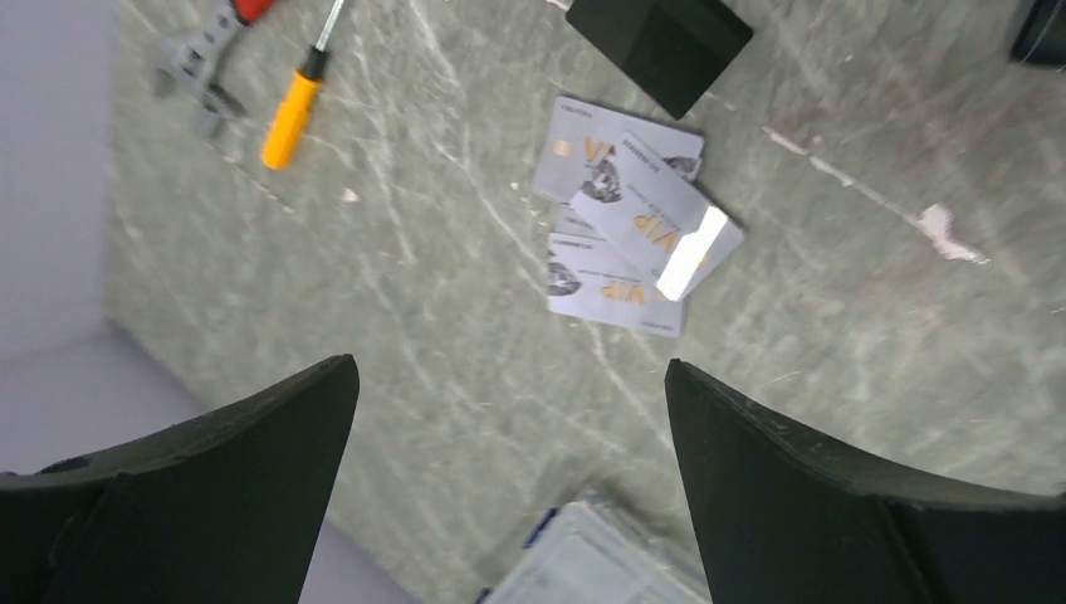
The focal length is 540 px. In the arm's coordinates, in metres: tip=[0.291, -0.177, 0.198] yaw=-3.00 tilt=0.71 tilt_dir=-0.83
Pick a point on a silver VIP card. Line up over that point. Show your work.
Silver VIP card: at (601, 292)
Going straight down, the gripper lands at: (662, 248)
Gap right in the picture ≈ -0.036 m
Gap up in the picture ≈ -0.032 m
Picture right, in the arm's axes = (cos(yaw), sin(yaw)) = (cos(-3.00), sin(-3.00)) = (-0.990, -0.141)
Picture up, in the arm's axes = (-sin(yaw), cos(yaw)) = (0.141, -0.990)
Move = gap right × picture right + gap up × picture up = -0.036 × (-0.990, -0.141) + (-0.032) × (0.141, -0.990) = (0.031, 0.037) m
Goal = tip + move = (0.291, -0.177) + (0.031, 0.037) = (0.322, -0.140) m
Distance to move = √(0.031² + 0.037²) = 0.048 m
Lined up to begin with (within 0.02 m)? 0.048 ≥ 0.02, so no
